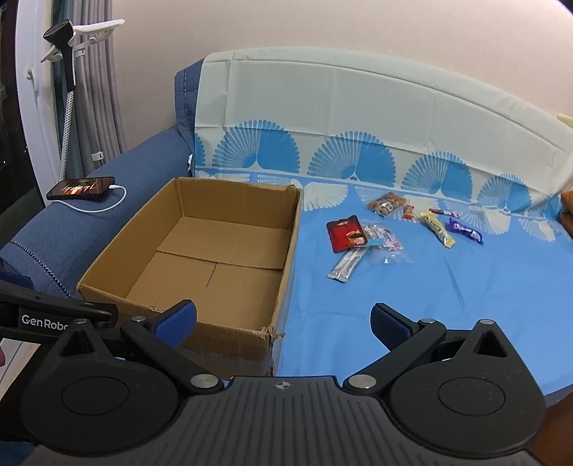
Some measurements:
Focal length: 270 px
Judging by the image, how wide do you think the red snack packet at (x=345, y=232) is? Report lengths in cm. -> 7.8 cm
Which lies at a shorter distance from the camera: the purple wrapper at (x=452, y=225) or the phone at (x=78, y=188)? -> The phone
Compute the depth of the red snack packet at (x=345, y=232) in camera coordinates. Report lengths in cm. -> 60.8 cm
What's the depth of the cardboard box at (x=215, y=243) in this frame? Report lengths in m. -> 0.541 m
